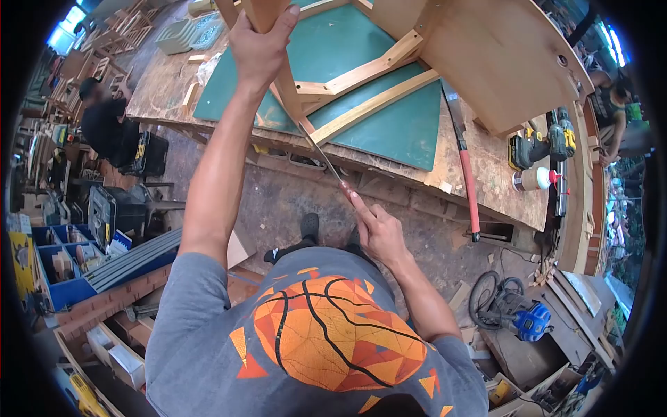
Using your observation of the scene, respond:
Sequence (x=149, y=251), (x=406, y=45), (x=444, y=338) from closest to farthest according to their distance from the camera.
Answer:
1. (x=444, y=338)
2. (x=406, y=45)
3. (x=149, y=251)

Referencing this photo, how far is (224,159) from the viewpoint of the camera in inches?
9.71

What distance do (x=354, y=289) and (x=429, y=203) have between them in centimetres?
94.1

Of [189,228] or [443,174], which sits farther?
[443,174]

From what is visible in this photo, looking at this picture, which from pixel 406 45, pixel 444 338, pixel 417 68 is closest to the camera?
pixel 444 338

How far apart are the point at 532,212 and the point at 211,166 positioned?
0.97m

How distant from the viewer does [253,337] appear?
6.70 inches

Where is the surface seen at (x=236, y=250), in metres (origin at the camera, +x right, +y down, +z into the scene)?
(-0.569, 0.268, 1.151)

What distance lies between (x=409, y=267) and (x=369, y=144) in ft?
0.96

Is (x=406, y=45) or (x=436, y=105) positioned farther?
(x=436, y=105)

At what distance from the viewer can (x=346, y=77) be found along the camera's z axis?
449mm

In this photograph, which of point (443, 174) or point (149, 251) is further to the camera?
point (149, 251)

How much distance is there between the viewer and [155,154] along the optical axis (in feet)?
3.78

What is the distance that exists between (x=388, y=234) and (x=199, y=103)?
0.61 metres

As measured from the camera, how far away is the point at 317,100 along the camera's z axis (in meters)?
0.43

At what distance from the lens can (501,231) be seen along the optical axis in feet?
4.06

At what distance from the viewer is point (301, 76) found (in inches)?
19.76

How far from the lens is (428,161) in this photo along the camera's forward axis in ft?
1.62

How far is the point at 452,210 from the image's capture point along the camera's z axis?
44.09 inches

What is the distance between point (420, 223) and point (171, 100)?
154.6cm

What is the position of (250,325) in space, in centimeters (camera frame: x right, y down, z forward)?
(-8.7, 12.6, 18.6)

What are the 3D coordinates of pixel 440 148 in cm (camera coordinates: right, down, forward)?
(30.3, -15.9, 53.6)

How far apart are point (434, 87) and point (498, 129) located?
0.22 metres
